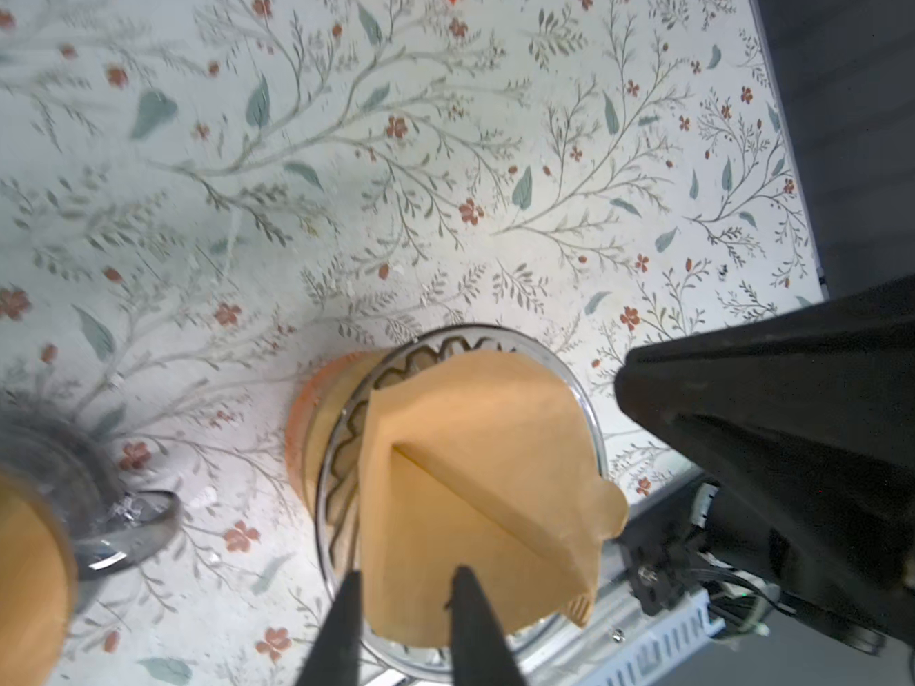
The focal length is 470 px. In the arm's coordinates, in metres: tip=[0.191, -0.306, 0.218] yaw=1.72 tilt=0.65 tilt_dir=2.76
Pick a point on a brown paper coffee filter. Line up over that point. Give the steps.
Brown paper coffee filter: at (485, 490)
Going straight down, the gripper lands at: (338, 522)
Error right in the image: about 0.066 m
Error up in the image: about -0.001 m
Image right, in the arm's axes = (cos(yaw), sin(yaw)) = (cos(1.72), sin(1.72)) = (-0.149, 0.989)
Image up, in the arm's axes = (-sin(yaw), cos(yaw)) = (-0.989, -0.149)
Move = error right * image right + error up * image up = 0.066 * (-0.149, 0.989) + (-0.001) * (-0.989, -0.149) = (-0.009, 0.065) m
Target = tip + move = (0.191, -0.306) + (-0.009, 0.065) = (0.182, -0.241) m
Distance to move = sqrt((-0.009)^2 + 0.065^2) = 0.066 m
Lined up before the move (within 0.02 m)? 0.066 >= 0.02, so no
